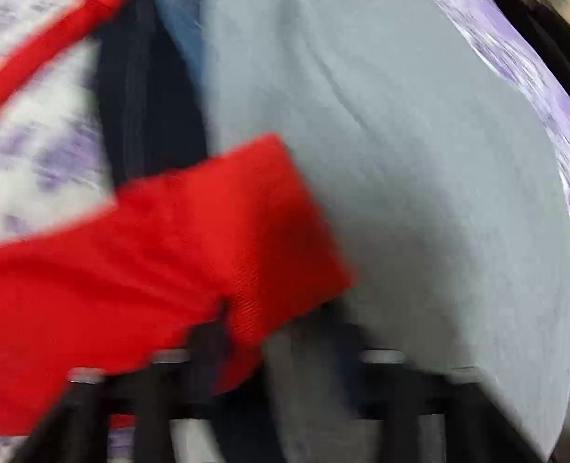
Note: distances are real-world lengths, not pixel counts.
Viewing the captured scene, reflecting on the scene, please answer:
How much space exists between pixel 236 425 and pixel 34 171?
200 millimetres

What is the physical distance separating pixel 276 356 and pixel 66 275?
0.369ft

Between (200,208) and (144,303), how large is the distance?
0.161ft

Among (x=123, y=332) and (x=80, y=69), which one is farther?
(x=80, y=69)

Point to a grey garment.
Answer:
(392, 145)

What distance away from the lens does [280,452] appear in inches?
4.24

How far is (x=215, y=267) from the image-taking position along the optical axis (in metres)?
0.11

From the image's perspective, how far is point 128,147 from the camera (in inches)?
5.66

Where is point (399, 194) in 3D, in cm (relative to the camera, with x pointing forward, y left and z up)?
(12.3, -5.2, 1.7)

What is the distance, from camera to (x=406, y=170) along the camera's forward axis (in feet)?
0.40

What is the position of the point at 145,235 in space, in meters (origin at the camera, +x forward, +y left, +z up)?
(0.119, 0.063, -0.002)

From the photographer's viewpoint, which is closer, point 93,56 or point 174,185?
point 174,185

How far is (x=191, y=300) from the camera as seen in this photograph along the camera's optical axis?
111mm

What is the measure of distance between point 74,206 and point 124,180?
0.04m

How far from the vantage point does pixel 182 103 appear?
0.15 m

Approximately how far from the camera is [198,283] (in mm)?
112

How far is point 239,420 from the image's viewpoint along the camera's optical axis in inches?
4.41

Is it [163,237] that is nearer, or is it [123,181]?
[163,237]
